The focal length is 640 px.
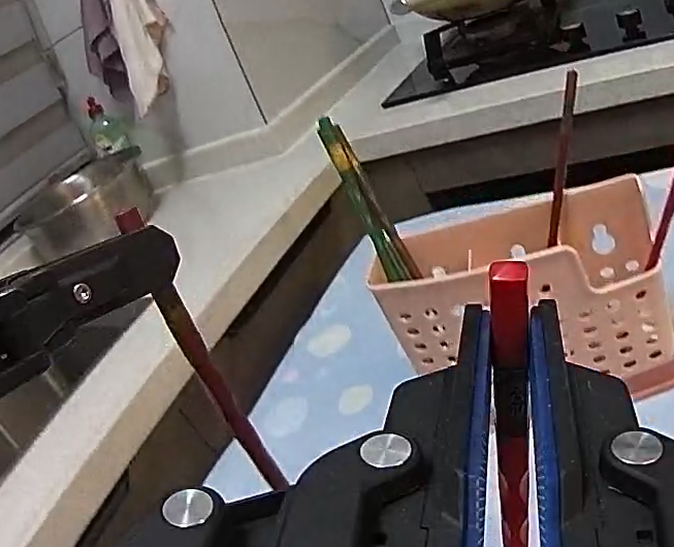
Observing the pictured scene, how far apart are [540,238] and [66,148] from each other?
111.4cm

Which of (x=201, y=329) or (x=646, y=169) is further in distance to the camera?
(x=646, y=169)

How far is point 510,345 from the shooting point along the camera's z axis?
0.366ft

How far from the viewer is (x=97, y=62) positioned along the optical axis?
1.061 m

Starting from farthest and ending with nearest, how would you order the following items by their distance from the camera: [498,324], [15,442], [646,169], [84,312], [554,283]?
1. [15,442]
2. [646,169]
3. [554,283]
4. [84,312]
5. [498,324]

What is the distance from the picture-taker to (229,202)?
98.7 centimetres

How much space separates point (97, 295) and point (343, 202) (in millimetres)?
817

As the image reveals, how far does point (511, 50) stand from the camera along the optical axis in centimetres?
101.4

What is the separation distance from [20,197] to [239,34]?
0.549 m

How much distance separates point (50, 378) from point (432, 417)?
1023 mm

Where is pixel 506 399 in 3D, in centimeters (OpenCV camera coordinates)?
(3.1, 2.4, 11.7)

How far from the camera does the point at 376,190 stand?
1.039m

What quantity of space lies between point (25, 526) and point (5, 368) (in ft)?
1.593

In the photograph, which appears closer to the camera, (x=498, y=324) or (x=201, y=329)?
(x=498, y=324)

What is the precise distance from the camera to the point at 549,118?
827 millimetres

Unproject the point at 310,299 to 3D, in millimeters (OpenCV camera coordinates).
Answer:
(-37, 36, 881)

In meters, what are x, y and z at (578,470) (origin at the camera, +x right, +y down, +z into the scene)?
(0.029, 0.026, 0.075)

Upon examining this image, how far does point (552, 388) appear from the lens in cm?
9.1

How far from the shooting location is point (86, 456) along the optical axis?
56.1cm

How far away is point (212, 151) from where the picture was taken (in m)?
1.137

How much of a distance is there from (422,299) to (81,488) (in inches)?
15.04

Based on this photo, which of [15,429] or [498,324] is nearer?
[498,324]

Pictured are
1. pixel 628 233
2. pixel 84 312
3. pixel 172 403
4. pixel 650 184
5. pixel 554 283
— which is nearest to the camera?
pixel 84 312
